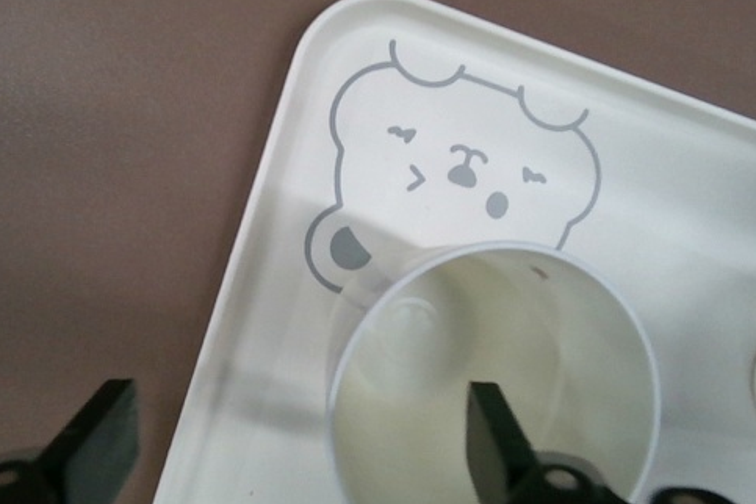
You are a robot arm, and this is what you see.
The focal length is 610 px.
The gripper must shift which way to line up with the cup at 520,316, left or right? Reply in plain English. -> Relative to my fingers, the cup at 520,316 is on my right.
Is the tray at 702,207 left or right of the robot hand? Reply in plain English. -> The lateral correction needed for the tray is to the right.
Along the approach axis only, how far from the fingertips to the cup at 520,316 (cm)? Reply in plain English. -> The gripper's remaining advance to be level with the cup at 520,316 is 3.1 cm.
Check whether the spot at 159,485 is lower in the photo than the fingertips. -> Yes.
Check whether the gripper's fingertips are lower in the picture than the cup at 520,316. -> Yes.
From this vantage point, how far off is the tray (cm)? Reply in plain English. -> The photo places the tray at a depth of 22.6 cm.
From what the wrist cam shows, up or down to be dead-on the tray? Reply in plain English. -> In the camera picture, the jaws need to travel toward the tray by going up.
